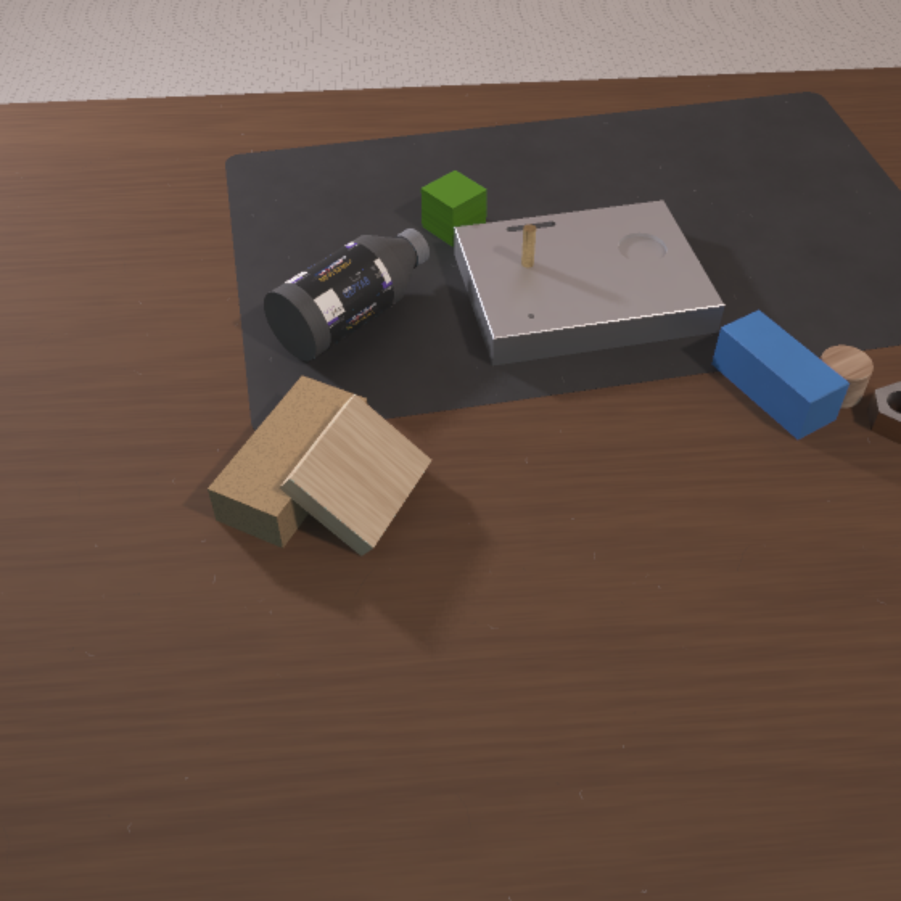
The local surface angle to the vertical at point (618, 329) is 1 deg.
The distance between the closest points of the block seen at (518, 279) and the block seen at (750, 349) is 0.026 meters.
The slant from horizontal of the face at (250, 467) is 0 deg.
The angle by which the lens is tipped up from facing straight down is 42 deg.
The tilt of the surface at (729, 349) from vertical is 0 deg.
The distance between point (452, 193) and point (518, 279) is 0.113 meters.
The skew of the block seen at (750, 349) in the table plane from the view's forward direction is 32 deg.
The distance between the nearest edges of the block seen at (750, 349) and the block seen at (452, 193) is 0.245 meters.
